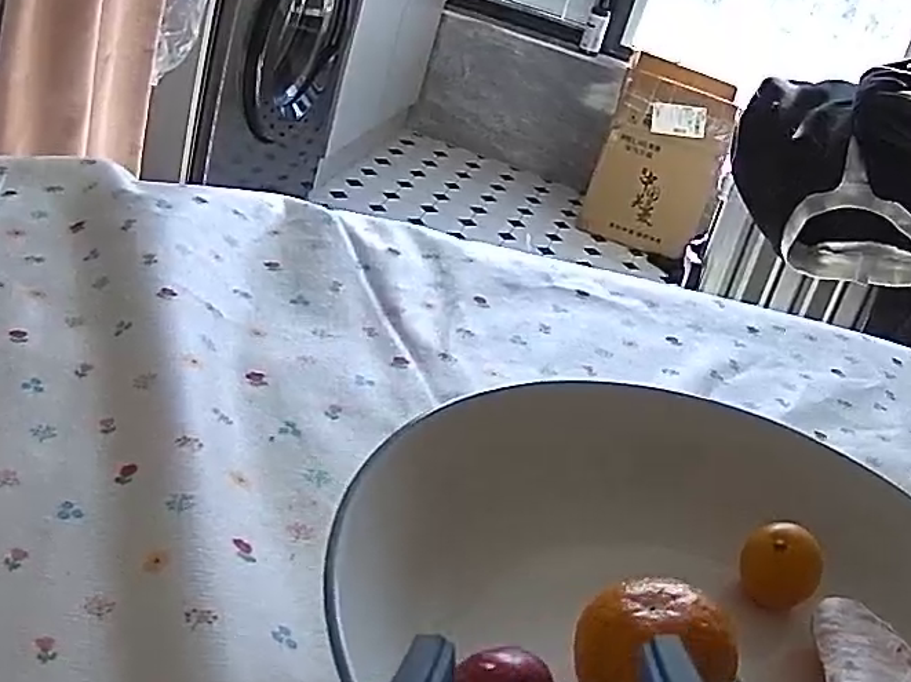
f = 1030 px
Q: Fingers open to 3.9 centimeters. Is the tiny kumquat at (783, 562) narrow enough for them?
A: Yes.
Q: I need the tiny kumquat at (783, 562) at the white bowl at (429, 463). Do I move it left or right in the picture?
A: left
